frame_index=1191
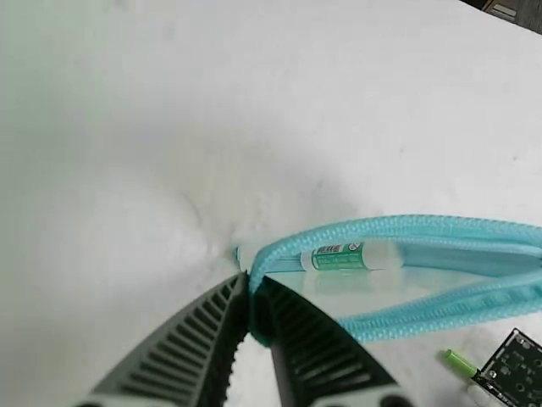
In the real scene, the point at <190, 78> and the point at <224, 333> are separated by 0.26 metres, point to point.
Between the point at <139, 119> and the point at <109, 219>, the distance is 0.08 metres.
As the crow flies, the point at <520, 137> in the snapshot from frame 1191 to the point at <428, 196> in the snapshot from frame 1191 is 0.10 metres.
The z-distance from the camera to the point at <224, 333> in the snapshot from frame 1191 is 0.10 metres.
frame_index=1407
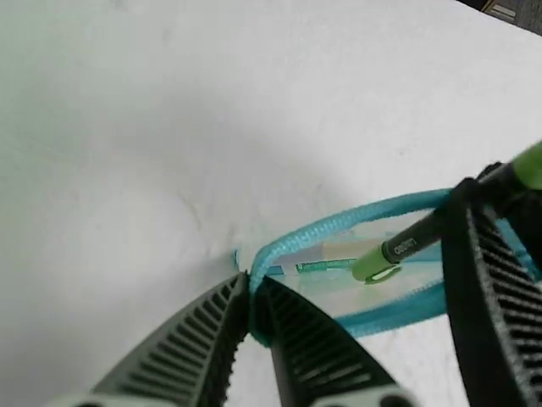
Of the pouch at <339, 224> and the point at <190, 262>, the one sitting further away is the point at <190, 262>.
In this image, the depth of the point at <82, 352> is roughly 0.29 metres.
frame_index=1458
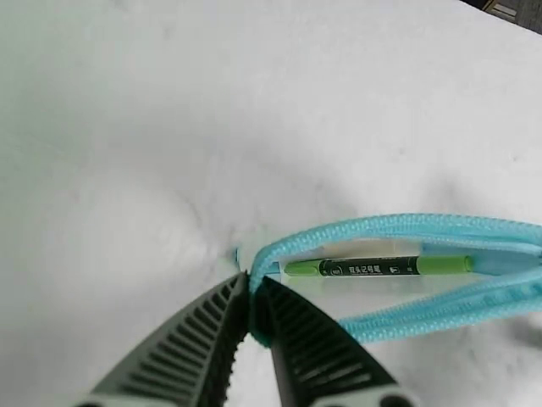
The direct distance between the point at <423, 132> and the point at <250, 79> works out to 0.16 metres.
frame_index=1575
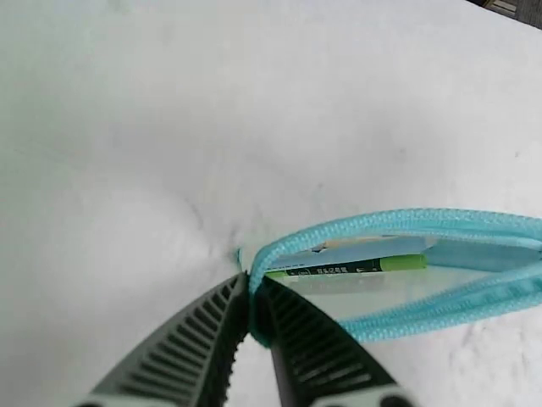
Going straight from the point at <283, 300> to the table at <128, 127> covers 0.22 metres.
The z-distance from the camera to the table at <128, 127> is 0.29 metres.
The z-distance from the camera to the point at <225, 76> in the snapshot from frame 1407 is 0.33 metres.
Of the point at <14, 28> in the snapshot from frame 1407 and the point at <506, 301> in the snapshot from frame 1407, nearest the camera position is the point at <506, 301> in the snapshot from frame 1407.
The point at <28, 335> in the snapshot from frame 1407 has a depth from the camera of 0.30 metres.
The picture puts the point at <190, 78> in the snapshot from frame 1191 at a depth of 0.32 metres.
